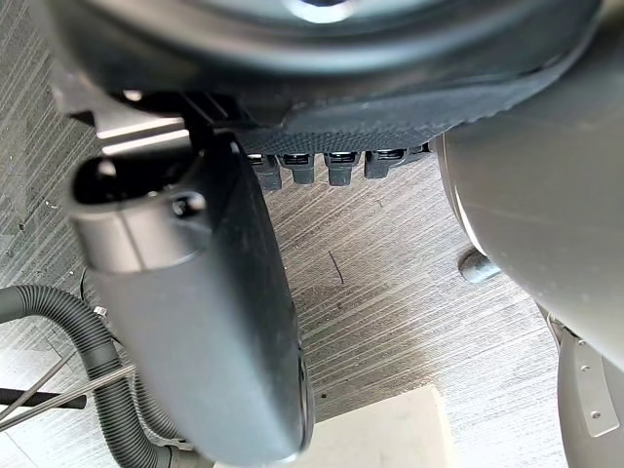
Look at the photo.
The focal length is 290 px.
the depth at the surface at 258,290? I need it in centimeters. 6.3 centimeters
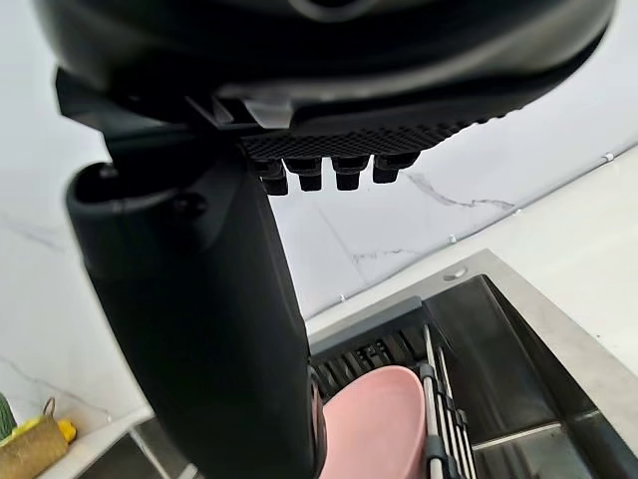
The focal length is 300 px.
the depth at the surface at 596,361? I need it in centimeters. 17.0 centimeters
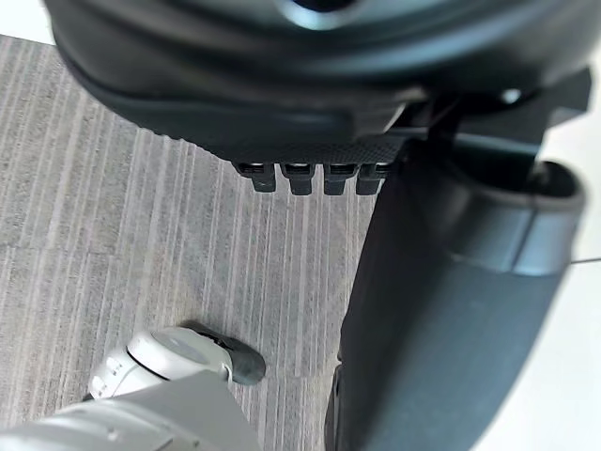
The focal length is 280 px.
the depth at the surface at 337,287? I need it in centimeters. 66.2 centimeters
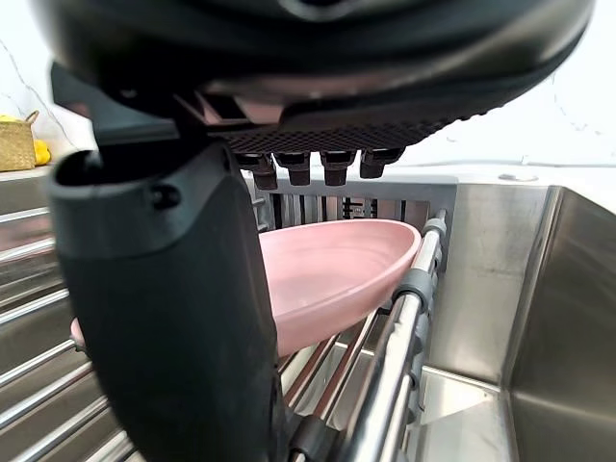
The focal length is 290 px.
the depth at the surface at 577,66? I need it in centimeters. 30.4 centimeters
